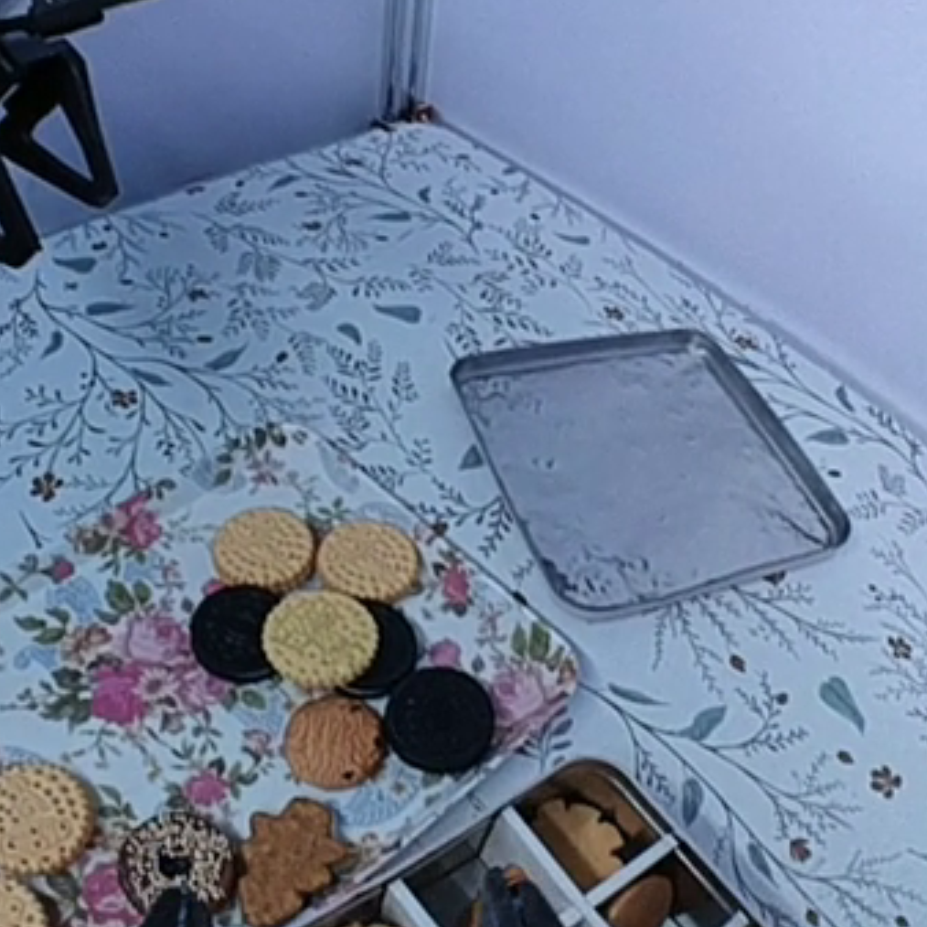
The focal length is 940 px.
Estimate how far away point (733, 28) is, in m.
0.546
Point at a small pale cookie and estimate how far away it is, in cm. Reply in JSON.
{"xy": [368, 560], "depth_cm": 42.8}
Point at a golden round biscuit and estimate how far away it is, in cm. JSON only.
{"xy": [319, 637], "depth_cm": 38.4}
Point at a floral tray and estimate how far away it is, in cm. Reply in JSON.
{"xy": [64, 665], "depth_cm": 39.3}
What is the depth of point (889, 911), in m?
0.313
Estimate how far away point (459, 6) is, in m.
0.745
